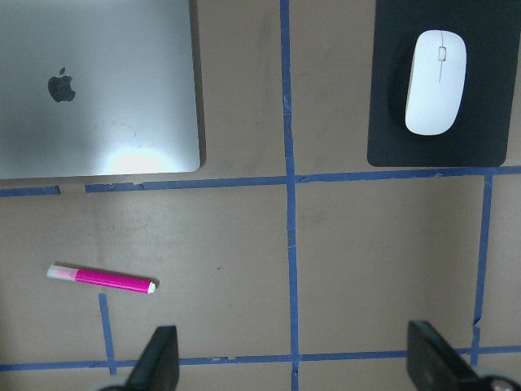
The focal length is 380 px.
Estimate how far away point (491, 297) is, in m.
0.484
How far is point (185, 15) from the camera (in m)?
0.415
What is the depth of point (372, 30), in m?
0.424
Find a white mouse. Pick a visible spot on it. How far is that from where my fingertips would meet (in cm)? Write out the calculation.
Where the fingertips would meet: pixel (290, 331), depth ≈ 16.0 cm
White mouse: pixel (436, 81), depth ≈ 41.3 cm
Ahead = object depth − fingertip depth = 41.3 − 16.0 = 25.3 cm
Right of the fingertips ≈ 17.9 cm
Down from the fingertips ≈ -18.3 cm
Straight-line distance = √(ahead² + right² + down²) = √(25.3² + 17.9² + (-18.3)²) = 36.0 cm
